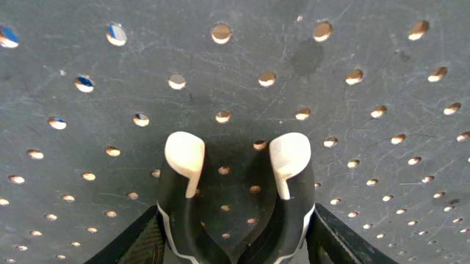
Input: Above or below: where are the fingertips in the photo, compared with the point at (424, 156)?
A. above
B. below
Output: B
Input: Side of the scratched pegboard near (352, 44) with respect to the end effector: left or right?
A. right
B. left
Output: A
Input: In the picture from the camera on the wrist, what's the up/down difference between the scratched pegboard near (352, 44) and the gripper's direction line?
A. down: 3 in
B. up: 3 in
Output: B
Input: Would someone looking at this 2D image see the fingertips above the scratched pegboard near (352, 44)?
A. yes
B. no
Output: B
